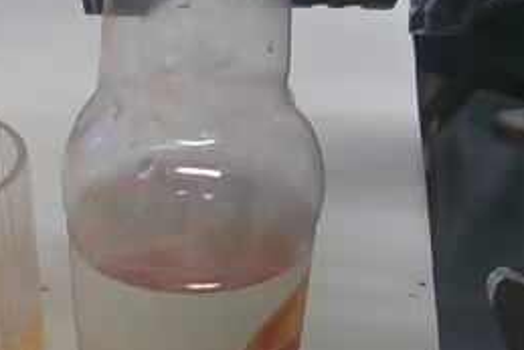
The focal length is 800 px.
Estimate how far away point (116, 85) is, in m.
0.174
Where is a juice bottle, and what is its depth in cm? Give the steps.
Pixel: (193, 158)
Opposite edges: (65, 188), (322, 188)
Span in pixels = 322 - 65 = 257 px
Actual span: about 5.9 cm
Depth = focal length * actual span / span in pixels = 800 * 5.9 / 257 = 18.4 cm
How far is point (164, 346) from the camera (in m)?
0.188
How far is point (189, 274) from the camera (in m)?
0.178
